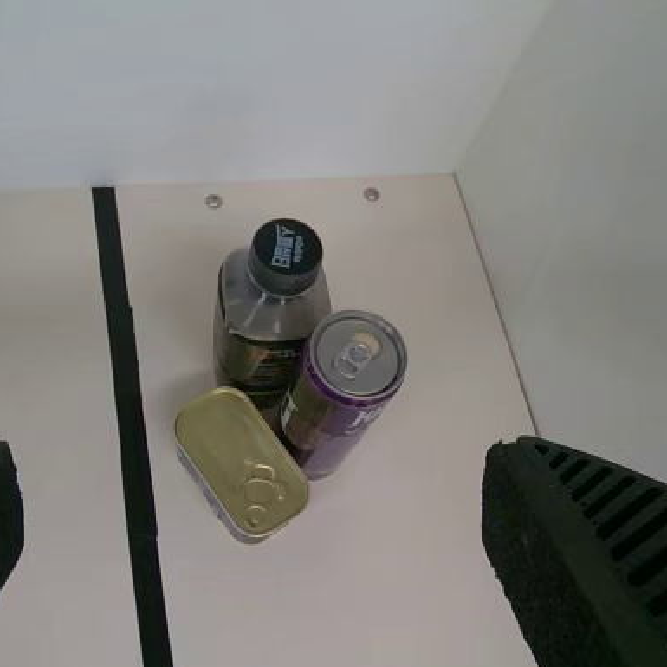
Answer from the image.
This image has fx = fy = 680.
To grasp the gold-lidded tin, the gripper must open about 2.3 inches.
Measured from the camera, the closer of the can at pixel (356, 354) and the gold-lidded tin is the can.
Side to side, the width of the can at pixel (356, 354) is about 2.0 inches.
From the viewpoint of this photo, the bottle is 15.1 inches away.
